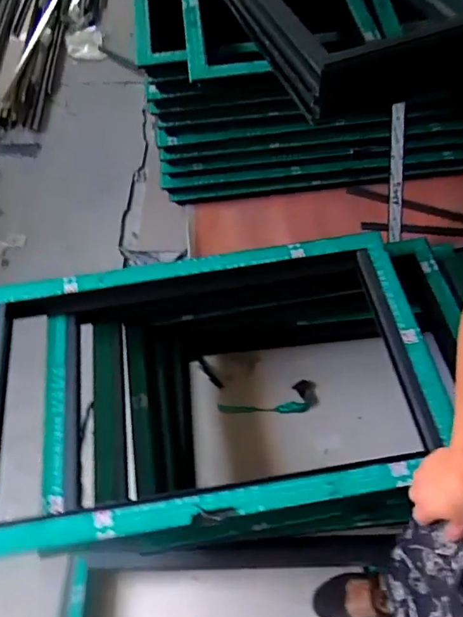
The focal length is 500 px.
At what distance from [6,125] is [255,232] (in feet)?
4.21

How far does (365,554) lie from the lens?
1270 mm

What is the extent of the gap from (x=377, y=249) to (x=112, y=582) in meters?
1.05

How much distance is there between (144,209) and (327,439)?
3.622 feet

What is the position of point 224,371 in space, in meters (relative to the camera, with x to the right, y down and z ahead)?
(-0.023, 0.194, 1.601)

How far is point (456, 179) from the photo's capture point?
1.85 meters

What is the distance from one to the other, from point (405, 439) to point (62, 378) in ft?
3.13

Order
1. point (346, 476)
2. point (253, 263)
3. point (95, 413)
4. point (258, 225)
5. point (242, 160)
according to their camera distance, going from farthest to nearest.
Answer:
1. point (258, 225)
2. point (242, 160)
3. point (95, 413)
4. point (253, 263)
5. point (346, 476)

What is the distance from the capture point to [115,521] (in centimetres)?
94.0

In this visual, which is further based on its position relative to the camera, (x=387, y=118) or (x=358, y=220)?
(x=358, y=220)

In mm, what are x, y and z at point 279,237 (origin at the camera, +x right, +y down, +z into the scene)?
(192, -291, 2031)

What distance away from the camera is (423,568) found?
75.6 cm

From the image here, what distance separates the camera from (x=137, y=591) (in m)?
1.30

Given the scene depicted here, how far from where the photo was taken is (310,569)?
51.69 inches

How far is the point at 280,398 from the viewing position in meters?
1.54

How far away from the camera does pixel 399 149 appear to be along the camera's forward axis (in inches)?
59.21

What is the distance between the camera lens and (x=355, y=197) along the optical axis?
191.8 cm

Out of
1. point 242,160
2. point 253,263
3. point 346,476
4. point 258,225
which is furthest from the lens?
point 258,225

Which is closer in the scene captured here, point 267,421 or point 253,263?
point 253,263

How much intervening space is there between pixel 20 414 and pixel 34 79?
1.87 metres

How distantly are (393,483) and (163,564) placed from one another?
2.093 ft

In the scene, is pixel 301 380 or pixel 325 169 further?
pixel 325 169

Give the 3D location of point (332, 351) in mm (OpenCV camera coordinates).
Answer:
(315, 130, 1594)
